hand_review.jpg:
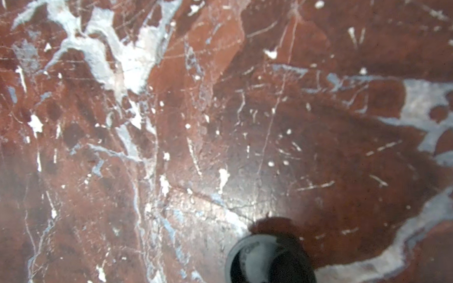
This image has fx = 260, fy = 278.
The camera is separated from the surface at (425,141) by 76 millimetres.
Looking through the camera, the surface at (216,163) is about 108 millimetres away.
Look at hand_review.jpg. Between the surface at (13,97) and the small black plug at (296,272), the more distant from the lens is the surface at (13,97).
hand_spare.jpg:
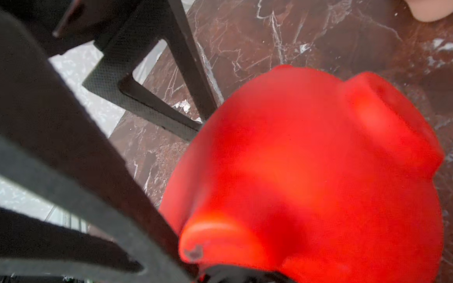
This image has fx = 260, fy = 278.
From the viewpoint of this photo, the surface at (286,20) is 277 millimetres away.
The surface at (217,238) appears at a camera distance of 65 millimetres.
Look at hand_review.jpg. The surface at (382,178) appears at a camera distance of 83 millimetres.
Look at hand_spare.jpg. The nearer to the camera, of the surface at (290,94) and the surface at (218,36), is the surface at (290,94).
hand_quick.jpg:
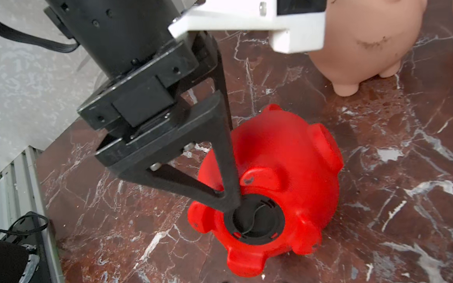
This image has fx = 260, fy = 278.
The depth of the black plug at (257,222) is 189 millimetres.
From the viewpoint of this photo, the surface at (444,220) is 188 millimetres away.
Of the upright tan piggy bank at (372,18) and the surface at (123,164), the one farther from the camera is the upright tan piggy bank at (372,18).
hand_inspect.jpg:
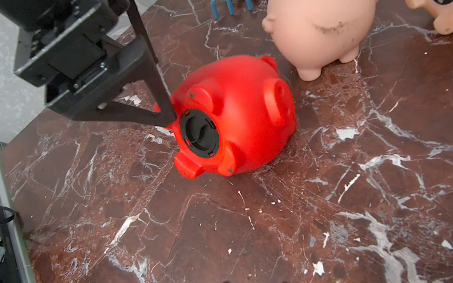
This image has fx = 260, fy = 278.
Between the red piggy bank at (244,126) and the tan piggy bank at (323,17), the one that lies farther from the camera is the tan piggy bank.
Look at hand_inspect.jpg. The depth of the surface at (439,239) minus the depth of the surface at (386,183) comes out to -36 millimetres.
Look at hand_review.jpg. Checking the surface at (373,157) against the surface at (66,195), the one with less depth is the surface at (373,157).
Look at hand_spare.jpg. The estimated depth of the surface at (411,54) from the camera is 159 millimetres.
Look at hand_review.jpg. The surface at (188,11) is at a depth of 103 millimetres.
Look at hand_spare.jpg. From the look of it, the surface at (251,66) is 290 millimetres from the camera.
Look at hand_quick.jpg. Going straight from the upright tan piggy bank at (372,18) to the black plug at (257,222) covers 194 millimetres.
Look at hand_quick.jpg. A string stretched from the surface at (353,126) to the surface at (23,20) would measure 615 millimetres.
